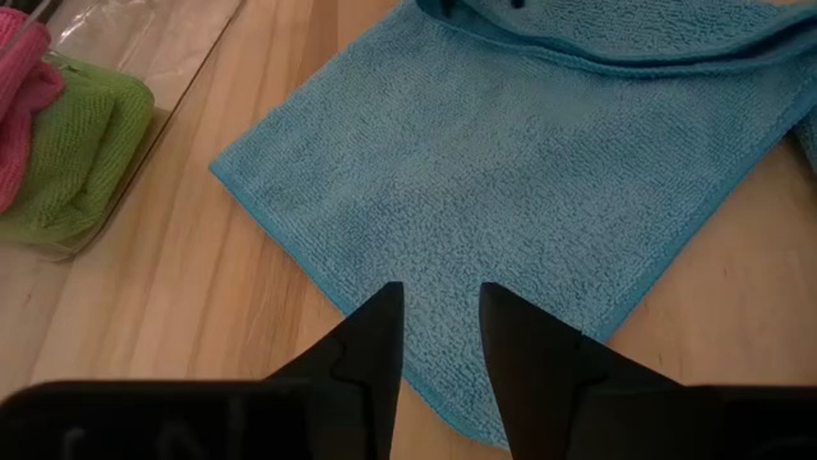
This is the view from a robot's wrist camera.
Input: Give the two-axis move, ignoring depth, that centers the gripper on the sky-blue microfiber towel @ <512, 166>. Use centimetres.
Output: The sideways and vertical offset from the gripper's axis to the sky-blue microfiber towel @ <512, 166> is 3.6 centimetres to the right and 1.9 centimetres up.
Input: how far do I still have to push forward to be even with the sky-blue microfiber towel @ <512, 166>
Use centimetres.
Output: The forward offset of the sky-blue microfiber towel @ <512, 166> from the gripper's fingertips along the approach axis is 9.4 centimetres.
